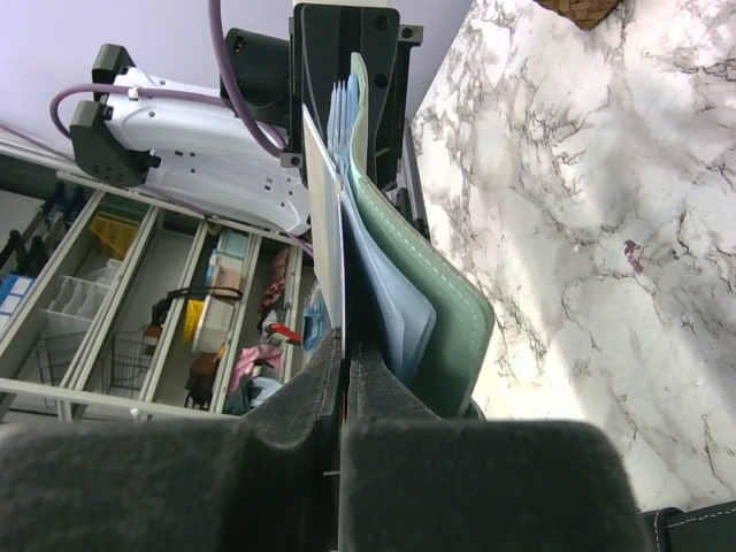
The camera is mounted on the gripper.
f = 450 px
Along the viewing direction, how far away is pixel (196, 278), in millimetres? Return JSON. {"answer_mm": 2592}
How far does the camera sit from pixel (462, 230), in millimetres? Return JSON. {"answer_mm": 496}
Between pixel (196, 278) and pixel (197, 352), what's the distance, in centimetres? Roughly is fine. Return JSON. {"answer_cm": 43}
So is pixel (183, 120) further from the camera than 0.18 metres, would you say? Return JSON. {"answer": true}
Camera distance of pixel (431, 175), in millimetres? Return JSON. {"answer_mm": 623}
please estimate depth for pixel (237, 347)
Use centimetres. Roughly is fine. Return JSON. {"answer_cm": 241}
